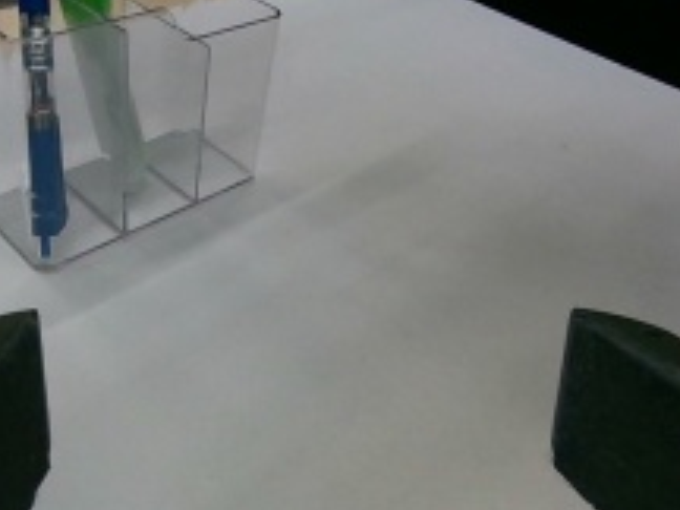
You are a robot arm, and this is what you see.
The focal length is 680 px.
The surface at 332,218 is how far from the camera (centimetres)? 34.0
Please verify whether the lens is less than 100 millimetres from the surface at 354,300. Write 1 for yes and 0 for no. 0
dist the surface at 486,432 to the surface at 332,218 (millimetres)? 131
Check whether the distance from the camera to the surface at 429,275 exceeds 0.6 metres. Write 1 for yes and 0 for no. 0
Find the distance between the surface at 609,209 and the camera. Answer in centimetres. 39.8
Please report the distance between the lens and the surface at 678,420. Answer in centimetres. 8.0
